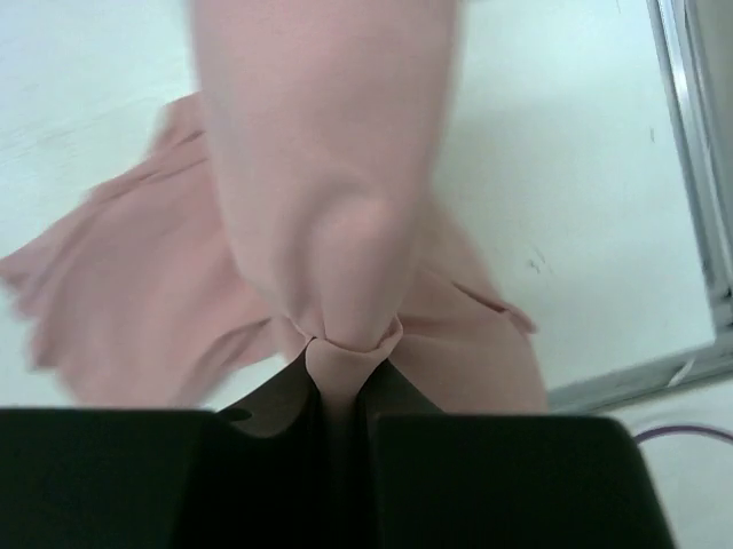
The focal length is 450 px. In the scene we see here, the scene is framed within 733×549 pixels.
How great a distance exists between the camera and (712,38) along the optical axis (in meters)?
0.368

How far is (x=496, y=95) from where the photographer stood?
38.7cm

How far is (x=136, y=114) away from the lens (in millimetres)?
401

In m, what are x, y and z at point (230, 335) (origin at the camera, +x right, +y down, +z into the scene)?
(-0.120, 0.048, 0.397)

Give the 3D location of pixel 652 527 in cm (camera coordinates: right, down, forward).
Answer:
(1.8, 1.6, 2.8)

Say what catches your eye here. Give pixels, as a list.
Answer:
- trousers (344, 343)

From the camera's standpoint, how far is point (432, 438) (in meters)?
0.032

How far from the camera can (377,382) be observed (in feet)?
0.304

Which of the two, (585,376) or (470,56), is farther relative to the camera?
(585,376)

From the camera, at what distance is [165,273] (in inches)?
15.92

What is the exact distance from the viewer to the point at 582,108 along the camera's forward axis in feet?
1.269

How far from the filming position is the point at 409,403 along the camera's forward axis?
8.1 cm

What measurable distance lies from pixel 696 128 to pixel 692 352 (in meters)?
0.210

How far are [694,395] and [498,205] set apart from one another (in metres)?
0.271

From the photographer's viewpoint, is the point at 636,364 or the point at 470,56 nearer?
the point at 470,56

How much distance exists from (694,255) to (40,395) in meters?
0.645

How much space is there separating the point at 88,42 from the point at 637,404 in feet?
2.016
